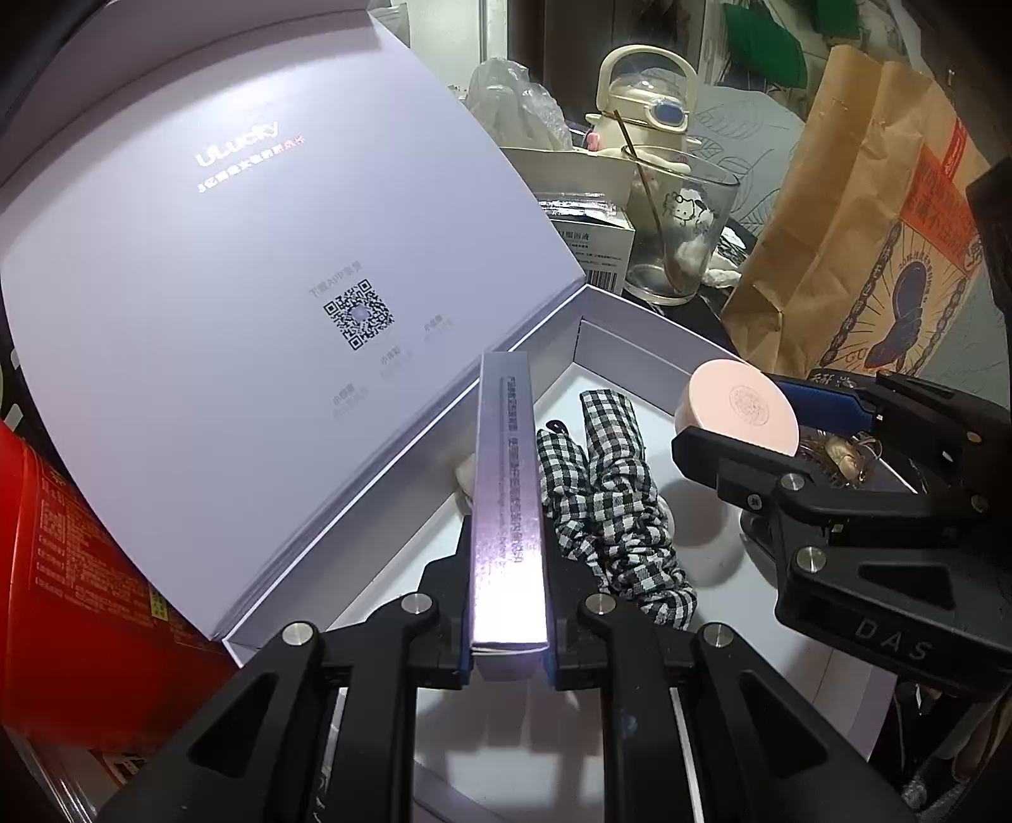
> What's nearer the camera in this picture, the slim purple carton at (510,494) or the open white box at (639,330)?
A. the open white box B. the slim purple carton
B
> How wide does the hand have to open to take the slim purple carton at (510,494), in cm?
1.7 cm
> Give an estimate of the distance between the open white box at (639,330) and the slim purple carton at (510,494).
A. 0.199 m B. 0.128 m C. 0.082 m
B
